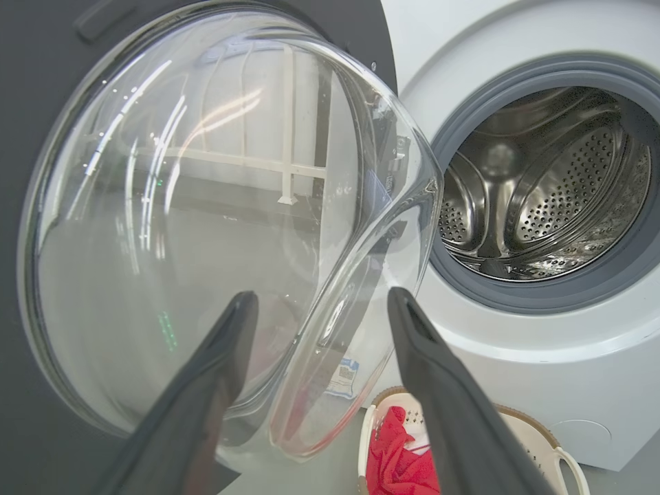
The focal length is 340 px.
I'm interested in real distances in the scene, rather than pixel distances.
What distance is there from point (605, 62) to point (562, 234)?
0.426 metres

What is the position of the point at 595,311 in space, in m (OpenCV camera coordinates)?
(0.358, 0.086, 0.451)

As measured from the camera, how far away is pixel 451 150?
0.399 meters

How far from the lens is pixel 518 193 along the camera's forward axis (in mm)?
695

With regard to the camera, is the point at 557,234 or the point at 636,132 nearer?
the point at 636,132

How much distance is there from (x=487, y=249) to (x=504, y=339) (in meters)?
0.309

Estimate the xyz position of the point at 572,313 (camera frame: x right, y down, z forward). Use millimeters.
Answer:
(334, 92, 464)

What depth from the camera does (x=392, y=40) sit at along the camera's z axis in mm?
344

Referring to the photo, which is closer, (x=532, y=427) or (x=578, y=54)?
(x=578, y=54)

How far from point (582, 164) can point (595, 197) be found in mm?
68

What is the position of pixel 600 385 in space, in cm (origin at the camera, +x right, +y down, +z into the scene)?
(38.8, 19.9, 48.0)

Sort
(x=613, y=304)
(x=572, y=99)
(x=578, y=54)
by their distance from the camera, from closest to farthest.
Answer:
(x=578, y=54), (x=613, y=304), (x=572, y=99)

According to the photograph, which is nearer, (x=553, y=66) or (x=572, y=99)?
(x=553, y=66)

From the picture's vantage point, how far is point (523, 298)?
0.474 m

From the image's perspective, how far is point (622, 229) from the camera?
419 mm

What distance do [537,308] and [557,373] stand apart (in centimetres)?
10.7

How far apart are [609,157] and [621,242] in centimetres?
29.4

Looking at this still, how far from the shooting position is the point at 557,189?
0.663 metres

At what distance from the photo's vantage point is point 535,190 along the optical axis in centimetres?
67.9

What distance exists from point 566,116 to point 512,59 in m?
0.342

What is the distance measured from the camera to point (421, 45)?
0.342m

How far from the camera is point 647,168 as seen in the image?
380 millimetres

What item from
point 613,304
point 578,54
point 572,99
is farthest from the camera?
point 572,99
